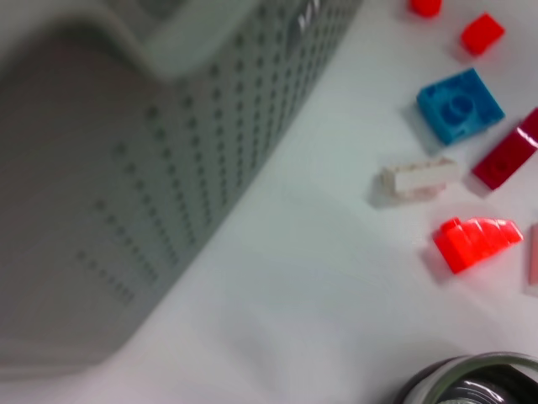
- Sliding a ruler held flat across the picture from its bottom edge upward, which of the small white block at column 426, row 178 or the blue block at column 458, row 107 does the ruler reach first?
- the small white block
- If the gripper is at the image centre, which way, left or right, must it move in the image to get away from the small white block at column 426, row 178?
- left
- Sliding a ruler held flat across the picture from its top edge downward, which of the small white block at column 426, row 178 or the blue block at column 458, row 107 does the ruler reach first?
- the blue block
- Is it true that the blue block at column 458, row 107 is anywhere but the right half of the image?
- no
